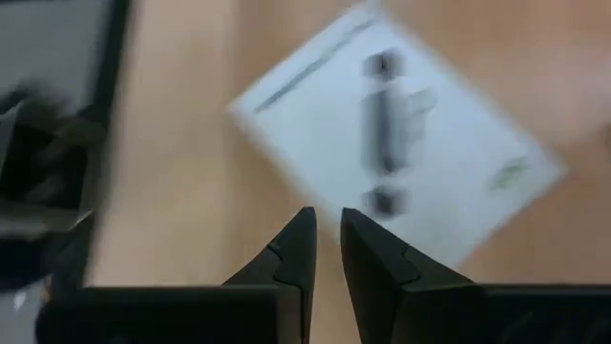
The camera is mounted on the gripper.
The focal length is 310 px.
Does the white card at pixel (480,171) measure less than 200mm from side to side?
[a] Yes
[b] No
a
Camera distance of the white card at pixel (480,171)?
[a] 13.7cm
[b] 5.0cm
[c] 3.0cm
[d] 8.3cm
a
